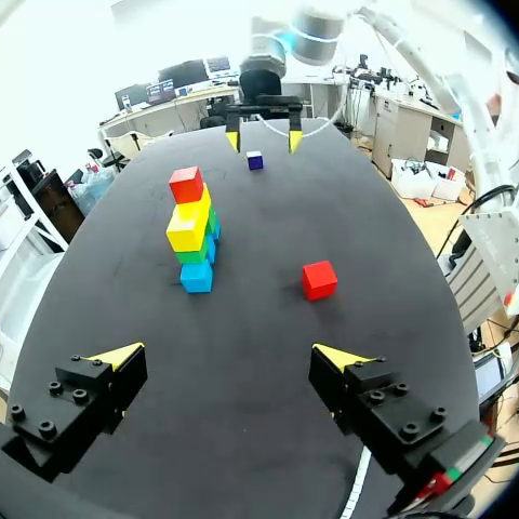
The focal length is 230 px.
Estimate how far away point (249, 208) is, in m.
0.37
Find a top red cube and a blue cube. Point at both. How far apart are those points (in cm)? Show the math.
Top red cube: pixel (186, 183), depth ~ 23.0 cm
Blue cube: pixel (196, 275), depth ~ 25.9 cm
Gap across the image ~ 9.9 cm
Depth gap = 25.9 - 23.0 = 2.9 cm
Total distance = sqrt(gap across the image**2 + depth gap**2) = sqrt(9.9**2 + 2.9**2) = 10.3 cm
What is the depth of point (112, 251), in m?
0.37
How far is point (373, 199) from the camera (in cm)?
33.4
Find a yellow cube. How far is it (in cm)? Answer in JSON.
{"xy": [186, 229], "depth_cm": 22.1}
